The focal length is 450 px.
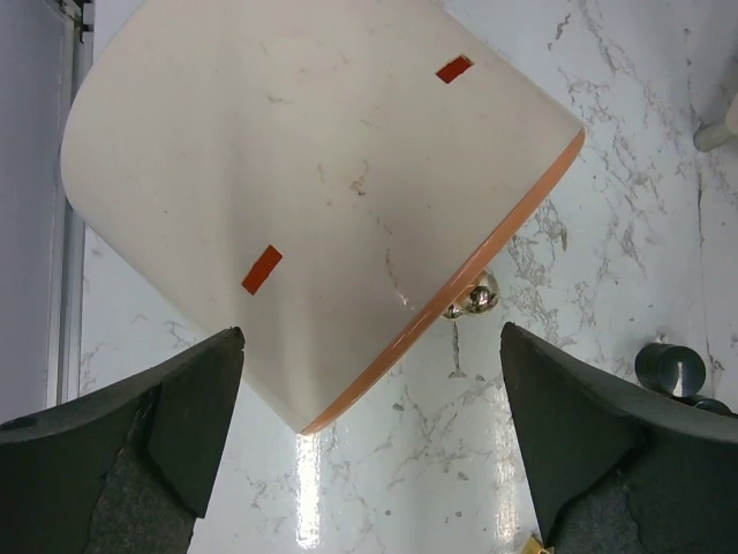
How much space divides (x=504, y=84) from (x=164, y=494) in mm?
191

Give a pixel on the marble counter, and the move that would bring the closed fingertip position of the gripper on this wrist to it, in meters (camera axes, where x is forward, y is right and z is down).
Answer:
(601,231), offset (0.283, 0.218, -0.065)

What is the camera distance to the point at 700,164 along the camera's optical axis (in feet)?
1.44

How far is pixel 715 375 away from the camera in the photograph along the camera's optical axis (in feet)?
1.40

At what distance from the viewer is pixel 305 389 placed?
7.39 inches

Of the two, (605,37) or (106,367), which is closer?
(106,367)

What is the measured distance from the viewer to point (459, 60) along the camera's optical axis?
191 millimetres

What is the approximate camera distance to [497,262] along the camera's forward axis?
0.43 m

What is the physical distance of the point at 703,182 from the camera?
1.440ft

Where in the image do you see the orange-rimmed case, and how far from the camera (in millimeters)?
[311,195], 170 millimeters

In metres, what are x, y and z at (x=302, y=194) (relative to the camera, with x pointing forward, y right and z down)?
(0.171, -0.027, -0.032)

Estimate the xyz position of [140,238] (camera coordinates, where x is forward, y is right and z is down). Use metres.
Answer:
(0.194, -0.101, -0.018)

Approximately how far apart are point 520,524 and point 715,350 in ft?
0.81

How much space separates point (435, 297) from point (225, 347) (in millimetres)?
79

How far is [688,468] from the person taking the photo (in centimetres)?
6.1

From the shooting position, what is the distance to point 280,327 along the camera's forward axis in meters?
0.18

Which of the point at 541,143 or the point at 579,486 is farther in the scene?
the point at 541,143

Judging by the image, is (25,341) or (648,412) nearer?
(648,412)
